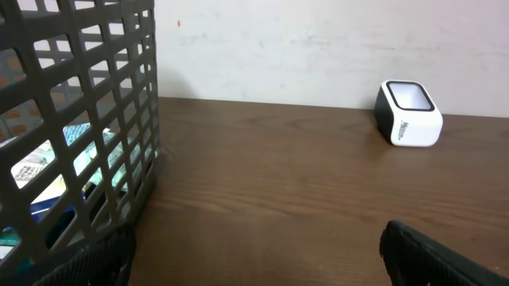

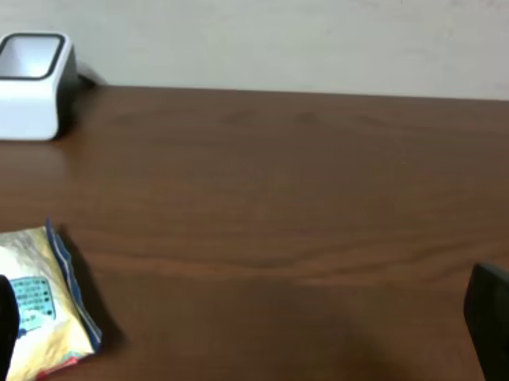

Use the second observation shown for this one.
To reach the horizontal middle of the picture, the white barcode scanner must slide right.
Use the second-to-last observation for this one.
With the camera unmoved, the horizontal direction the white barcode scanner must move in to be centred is left.
